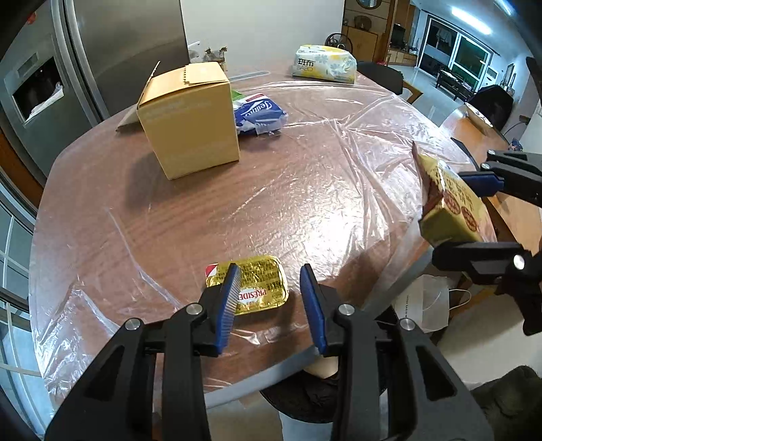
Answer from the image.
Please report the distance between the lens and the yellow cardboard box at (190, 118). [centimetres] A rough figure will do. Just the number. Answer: 14
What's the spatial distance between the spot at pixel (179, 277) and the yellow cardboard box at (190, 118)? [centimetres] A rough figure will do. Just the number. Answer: 12
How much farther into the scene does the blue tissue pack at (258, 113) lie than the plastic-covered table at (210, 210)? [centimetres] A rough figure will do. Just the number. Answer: 3
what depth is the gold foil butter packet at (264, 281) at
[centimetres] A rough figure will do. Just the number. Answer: 12
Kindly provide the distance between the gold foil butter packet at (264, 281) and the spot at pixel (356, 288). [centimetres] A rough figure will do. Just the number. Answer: 7
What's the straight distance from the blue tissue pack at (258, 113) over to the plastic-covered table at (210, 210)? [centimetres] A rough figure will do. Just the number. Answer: 11
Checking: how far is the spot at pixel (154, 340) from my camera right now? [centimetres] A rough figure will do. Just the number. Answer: 6
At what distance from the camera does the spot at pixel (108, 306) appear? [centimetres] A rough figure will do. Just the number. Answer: 12
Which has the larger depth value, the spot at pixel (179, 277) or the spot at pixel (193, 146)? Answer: spot at pixel (193, 146)
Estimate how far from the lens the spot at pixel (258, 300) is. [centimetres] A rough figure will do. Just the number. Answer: 11
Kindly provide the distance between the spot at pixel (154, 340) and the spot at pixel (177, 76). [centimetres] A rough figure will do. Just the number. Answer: 19
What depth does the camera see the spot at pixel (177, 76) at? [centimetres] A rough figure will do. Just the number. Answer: 13
